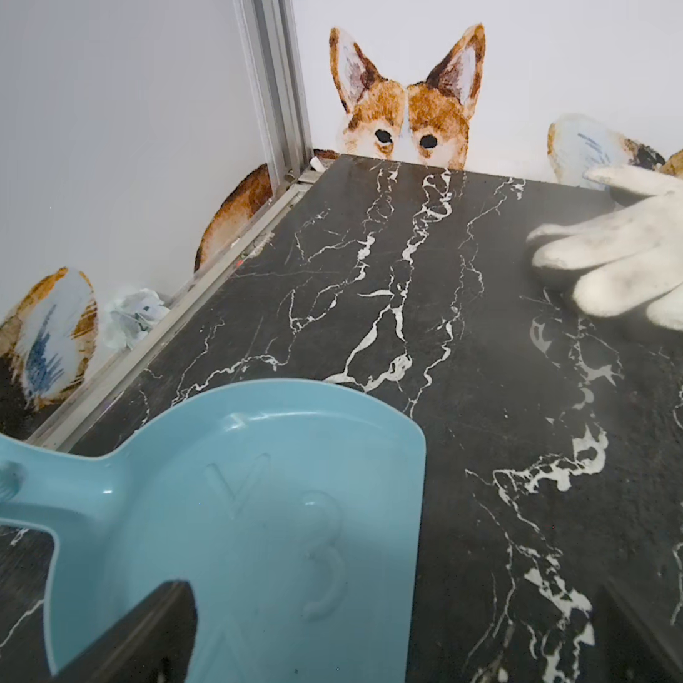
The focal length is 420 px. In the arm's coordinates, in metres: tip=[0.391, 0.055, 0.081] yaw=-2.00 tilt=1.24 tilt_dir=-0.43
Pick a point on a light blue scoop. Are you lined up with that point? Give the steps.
Light blue scoop: pixel (261, 493)
Going straight down, the gripper lands at: (402, 676)
Gap right in the picture ~ -0.064 m
Gap up in the picture ~ 0.065 m
Picture right, in the arm's axes = (cos(yaw), sin(yaw)) = (cos(-2.00), sin(-2.00)) = (-0.416, -0.909)
Picture up, in the arm's axes = (-sin(yaw), cos(yaw)) = (0.909, -0.416)
Move = gap right * picture right + gap up * picture up = -0.064 * (-0.416, -0.909) + 0.065 * (0.909, -0.416) = (0.086, 0.031) m
New position = tip + move = (0.391, 0.055) + (0.086, 0.031) = (0.477, 0.086) m
Distance to move = sqrt(0.086**2 + 0.031**2) = 0.091 m
Lined up (within 0.02 m)? 0.091 >= 0.02, so no
